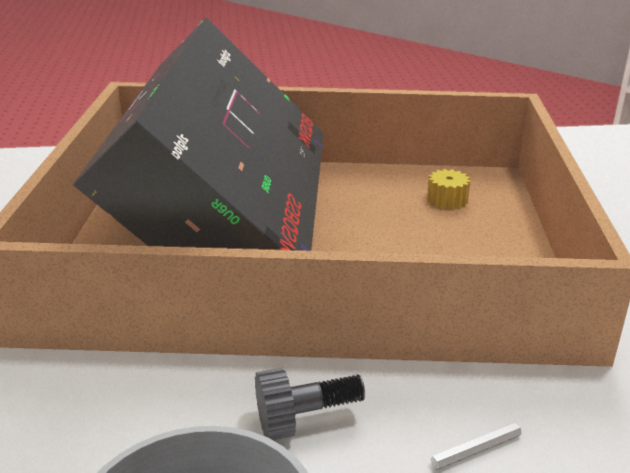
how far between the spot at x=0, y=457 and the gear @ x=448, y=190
Around 40.0 cm.
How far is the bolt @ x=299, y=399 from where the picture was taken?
Around 42.0 cm.
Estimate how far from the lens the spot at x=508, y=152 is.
Around 72.2 cm.
